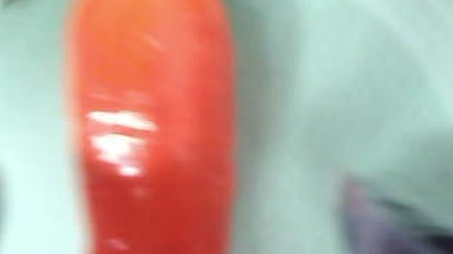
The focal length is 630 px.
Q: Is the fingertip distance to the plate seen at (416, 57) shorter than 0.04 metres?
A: no
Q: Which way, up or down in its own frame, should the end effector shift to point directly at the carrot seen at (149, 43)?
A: up
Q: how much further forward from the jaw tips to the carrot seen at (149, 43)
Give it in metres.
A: 0.015 metres
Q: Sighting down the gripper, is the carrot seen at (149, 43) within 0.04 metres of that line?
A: yes
